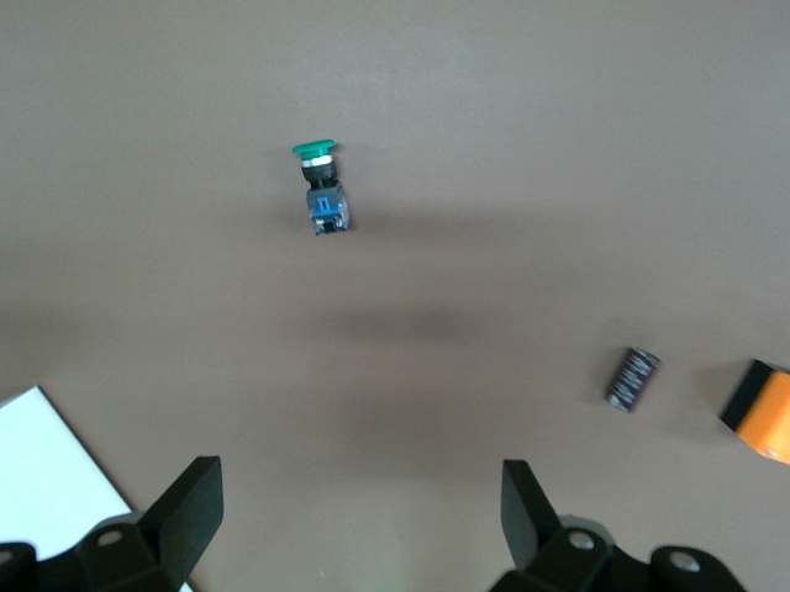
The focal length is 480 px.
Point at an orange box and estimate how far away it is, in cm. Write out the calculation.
Pixel: (764, 413)
Endpoints: (754, 359), (754, 449)
Size in pixels = 449 - 359 = 90 px
Physical size ≈ 9.3 cm
Depth = focal length × physical size / size in pixels = 480 × 9.3 / 90 = 49.6 cm
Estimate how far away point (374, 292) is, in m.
0.48
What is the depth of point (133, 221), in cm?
46.2
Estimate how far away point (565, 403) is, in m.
0.51
